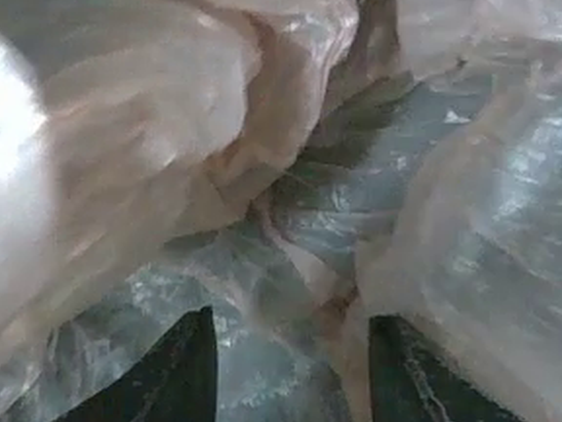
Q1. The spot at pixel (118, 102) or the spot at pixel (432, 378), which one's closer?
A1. The spot at pixel (432, 378)

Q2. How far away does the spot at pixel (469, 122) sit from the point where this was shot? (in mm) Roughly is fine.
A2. ~160 millimeters

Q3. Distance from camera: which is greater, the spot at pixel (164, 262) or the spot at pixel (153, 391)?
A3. The spot at pixel (164, 262)

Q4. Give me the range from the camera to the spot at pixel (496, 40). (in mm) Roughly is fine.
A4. ~157 millimeters

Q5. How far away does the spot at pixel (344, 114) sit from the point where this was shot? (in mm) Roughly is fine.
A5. ~164 millimeters

